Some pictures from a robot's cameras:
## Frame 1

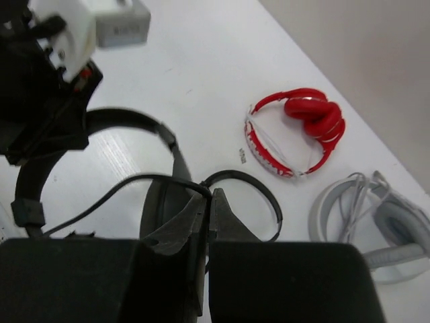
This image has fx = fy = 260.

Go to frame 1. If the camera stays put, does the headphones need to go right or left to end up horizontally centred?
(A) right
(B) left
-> (B)
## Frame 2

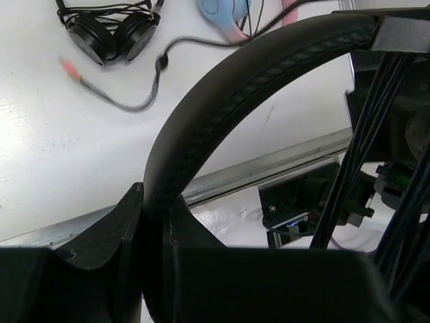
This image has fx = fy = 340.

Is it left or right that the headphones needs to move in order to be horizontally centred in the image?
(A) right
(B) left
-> (A)
